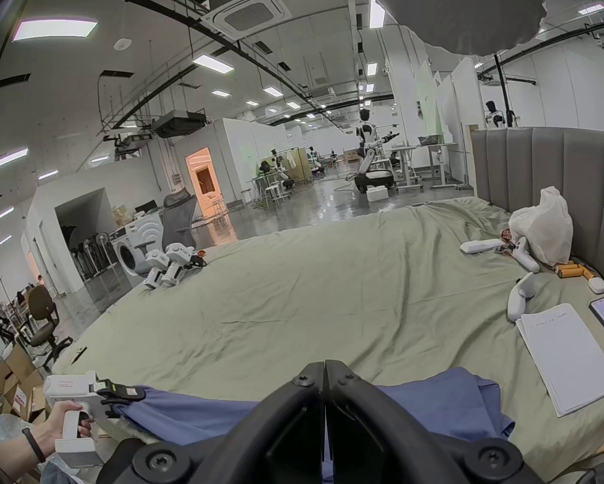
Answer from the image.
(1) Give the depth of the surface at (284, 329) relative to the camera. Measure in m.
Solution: 0.507
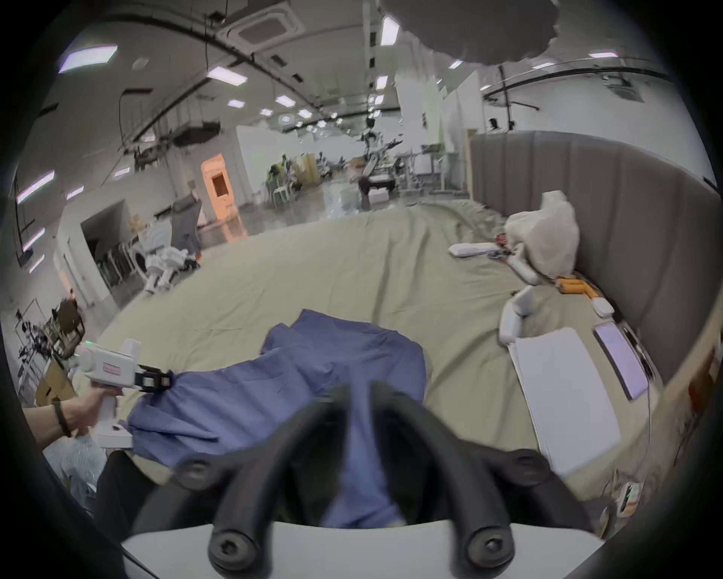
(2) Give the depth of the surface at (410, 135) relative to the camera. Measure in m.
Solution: 4.389
